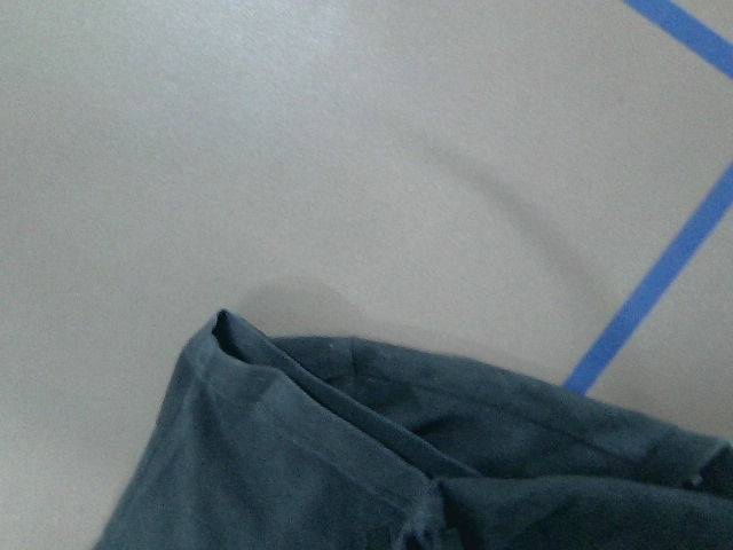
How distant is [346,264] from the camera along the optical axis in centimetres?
21.6

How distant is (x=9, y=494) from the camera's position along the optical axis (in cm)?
23.2

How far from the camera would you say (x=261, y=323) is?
0.218m

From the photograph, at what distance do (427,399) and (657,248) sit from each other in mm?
108

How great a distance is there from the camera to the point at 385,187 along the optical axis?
21.3 centimetres

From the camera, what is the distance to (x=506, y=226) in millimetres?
210

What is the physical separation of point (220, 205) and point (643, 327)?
6.94 inches

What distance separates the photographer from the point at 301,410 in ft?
0.694

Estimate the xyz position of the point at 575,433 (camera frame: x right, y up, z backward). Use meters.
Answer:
(0.079, -0.061, -0.203)

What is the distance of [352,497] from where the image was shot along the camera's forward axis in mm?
215

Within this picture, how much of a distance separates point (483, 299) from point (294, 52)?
0.409 ft

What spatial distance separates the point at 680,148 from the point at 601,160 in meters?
0.030

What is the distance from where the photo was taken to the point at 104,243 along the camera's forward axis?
0.721 feet

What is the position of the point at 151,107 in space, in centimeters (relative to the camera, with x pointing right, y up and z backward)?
(-8.9, 6.8, -21.7)

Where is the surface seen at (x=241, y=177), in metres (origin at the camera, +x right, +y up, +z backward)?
(-0.052, 0.039, -0.217)

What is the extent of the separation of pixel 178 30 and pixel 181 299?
0.109 meters

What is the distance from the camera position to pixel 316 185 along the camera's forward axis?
0.705 feet

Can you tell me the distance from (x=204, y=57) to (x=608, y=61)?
159mm
